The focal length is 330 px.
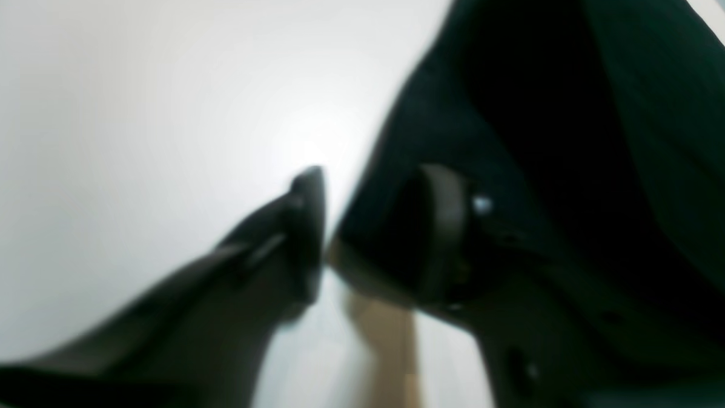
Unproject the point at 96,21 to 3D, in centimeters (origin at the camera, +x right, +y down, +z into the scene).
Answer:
(-9.8, -6.7, 12.4)

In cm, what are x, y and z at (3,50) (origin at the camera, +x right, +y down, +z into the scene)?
(-12.0, -5.1, 11.3)

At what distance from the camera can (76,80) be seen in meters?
0.116

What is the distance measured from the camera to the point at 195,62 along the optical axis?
0.130 meters

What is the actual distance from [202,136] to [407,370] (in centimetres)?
11.3

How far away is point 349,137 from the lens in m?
0.138

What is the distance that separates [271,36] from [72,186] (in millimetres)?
91

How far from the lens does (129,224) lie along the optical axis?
0.108 meters

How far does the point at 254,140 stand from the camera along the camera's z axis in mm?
127

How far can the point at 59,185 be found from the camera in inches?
4.17

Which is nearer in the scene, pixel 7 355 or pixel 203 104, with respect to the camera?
pixel 7 355

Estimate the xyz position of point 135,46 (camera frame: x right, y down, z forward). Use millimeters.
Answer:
(-84, -59, 125)

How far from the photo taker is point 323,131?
0.136 metres

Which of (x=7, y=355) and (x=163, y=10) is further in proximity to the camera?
(x=163, y=10)

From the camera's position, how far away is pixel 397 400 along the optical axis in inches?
4.53

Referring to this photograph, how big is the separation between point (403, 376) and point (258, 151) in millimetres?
99

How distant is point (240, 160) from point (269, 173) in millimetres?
11

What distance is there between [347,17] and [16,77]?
0.126m

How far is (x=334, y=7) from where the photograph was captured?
0.156 meters
